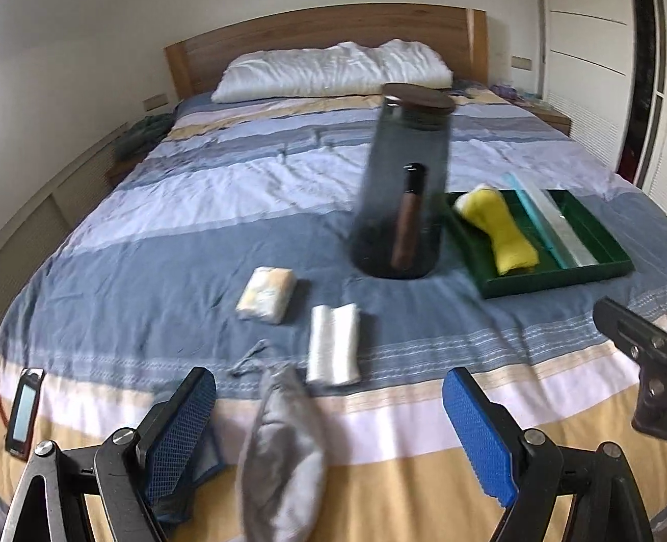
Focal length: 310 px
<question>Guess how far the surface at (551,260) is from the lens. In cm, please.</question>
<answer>Approximately 40.4 cm.</answer>
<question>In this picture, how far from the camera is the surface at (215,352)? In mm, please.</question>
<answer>Approximately 342 mm.</answer>
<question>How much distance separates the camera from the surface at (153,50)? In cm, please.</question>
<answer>Approximately 128.5 cm.</answer>
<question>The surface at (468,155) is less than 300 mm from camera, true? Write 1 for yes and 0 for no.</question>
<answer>0</answer>
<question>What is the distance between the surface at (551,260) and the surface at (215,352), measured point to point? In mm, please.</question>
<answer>Approximately 493 mm.</answer>
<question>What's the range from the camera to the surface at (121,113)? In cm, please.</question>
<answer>Approximately 148.2 cm.</answer>
